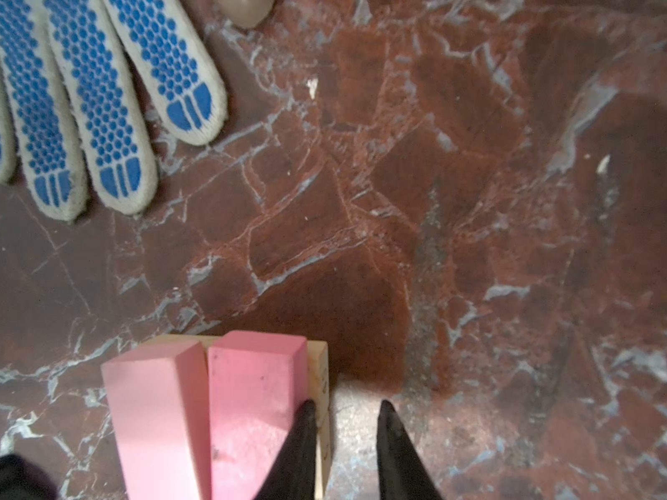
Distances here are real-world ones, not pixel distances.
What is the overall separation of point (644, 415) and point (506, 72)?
0.118 m

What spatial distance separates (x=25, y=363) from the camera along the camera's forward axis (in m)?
0.146

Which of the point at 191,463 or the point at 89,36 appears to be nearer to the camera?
the point at 191,463

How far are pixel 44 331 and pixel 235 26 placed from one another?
15.9 centimetres

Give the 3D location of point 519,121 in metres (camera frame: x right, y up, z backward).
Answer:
(0.063, 0.040, -0.093)

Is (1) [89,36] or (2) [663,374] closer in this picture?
(2) [663,374]

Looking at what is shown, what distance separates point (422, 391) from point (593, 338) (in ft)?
0.200

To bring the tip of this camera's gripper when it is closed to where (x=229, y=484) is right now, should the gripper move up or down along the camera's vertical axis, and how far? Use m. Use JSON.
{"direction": "down", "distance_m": 0.019}

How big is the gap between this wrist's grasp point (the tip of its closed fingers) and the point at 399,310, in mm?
39

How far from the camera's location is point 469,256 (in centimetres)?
10.0

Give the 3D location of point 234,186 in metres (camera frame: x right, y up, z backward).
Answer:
(-0.040, 0.024, -0.116)

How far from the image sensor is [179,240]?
123 mm

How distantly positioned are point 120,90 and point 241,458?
0.137 metres

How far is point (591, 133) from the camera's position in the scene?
3.51 inches

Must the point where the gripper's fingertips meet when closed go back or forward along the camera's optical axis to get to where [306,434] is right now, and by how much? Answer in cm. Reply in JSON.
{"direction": "back", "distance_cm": 1.7}

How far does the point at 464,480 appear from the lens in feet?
0.347

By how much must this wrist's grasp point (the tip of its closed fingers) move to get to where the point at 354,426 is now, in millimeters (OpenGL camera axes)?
(6, -15, -19)

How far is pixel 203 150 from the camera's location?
11.7 centimetres

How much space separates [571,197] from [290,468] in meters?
0.113

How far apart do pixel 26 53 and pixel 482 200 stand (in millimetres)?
190

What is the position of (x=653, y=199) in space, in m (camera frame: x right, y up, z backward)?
(0.103, 0.015, -0.087)

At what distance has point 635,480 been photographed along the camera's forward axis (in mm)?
94

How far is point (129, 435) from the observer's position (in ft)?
0.326

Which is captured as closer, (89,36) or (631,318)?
(631,318)

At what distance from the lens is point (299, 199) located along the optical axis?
0.364 ft
